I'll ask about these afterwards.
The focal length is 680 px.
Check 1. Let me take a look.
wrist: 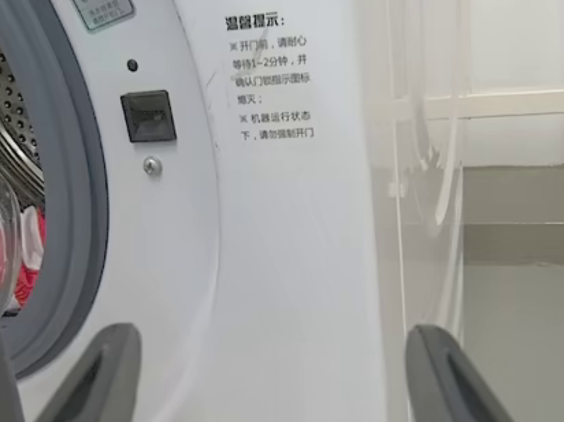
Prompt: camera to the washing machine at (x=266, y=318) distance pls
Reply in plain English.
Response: The depth is 30.2 cm.

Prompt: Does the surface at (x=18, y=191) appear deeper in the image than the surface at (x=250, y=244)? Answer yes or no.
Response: yes

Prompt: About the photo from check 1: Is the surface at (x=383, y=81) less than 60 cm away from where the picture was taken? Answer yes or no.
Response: yes

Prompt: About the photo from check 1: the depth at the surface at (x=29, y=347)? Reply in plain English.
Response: It's about 37.8 cm away.

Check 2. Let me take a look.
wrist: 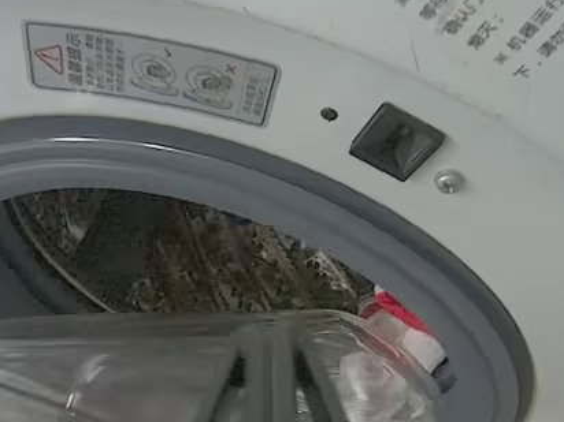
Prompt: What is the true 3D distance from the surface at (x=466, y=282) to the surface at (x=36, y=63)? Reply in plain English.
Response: They're about 16.5 cm apart.

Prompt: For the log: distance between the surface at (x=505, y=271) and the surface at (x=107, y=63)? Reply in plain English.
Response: About 15.2 cm, straight-line.

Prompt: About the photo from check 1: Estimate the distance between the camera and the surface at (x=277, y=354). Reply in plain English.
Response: Estimated at 30.9 cm.

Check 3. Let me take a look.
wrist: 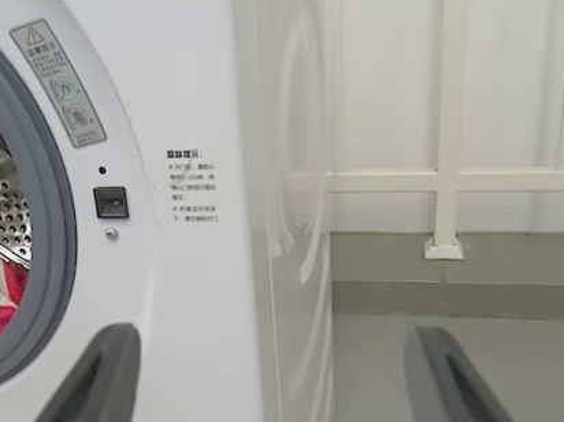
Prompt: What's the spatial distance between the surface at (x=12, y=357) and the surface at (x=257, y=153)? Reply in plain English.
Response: Estimated: 25.7 cm.

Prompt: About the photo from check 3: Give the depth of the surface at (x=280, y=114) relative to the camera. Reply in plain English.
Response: I'd say 51.0 cm.

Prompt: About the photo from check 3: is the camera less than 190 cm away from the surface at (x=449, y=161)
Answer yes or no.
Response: yes

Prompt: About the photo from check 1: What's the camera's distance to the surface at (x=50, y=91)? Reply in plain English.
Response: I'd say 30.9 cm.

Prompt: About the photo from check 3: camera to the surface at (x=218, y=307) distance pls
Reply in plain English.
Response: Its depth is about 44.8 cm.

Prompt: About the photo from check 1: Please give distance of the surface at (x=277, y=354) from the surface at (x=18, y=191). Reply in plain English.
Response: My estimate is 27.8 cm.

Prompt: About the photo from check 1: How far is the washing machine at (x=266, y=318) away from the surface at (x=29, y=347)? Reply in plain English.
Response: ~16.2 cm

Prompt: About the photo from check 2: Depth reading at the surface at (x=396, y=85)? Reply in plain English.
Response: About 19.4 cm.

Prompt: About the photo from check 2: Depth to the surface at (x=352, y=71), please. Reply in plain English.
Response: Its depth is about 19.5 cm.

